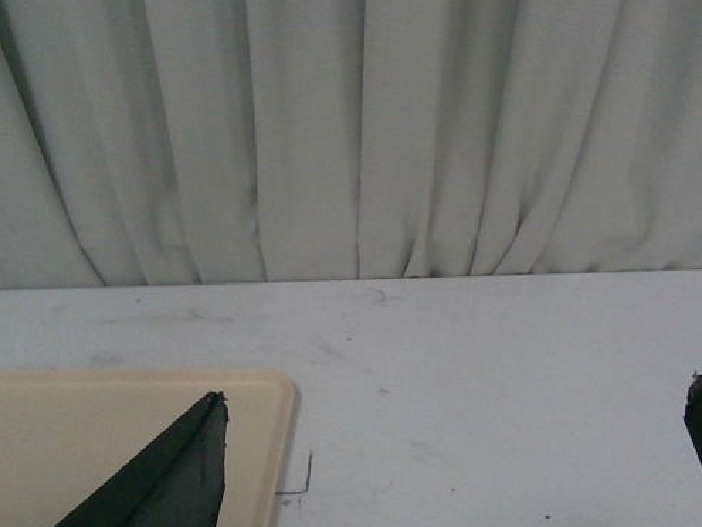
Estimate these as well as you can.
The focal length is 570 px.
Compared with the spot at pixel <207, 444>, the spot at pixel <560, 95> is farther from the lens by 401 millimeters.
